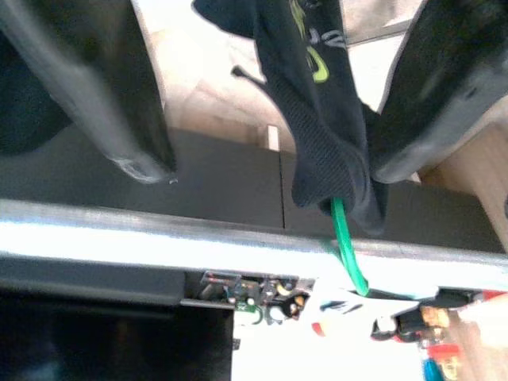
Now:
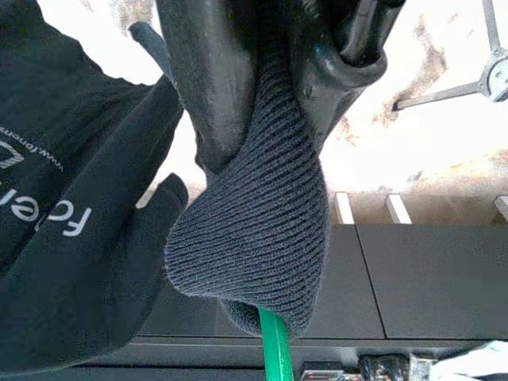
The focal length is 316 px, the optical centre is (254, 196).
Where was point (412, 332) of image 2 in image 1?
hidden
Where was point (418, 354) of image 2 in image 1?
hidden
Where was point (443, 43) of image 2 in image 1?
out of view
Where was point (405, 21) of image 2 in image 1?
out of view
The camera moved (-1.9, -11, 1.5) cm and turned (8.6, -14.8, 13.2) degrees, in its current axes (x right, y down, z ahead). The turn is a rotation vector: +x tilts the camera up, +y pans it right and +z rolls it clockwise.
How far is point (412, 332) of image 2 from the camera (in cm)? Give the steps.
Same point in image 1: hidden, so can't triangulate
Depth by eye ≈ 69.2 cm
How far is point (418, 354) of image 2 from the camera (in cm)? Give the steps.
Same point in image 1: hidden, so can't triangulate
Depth by eye ≈ 68.7 cm
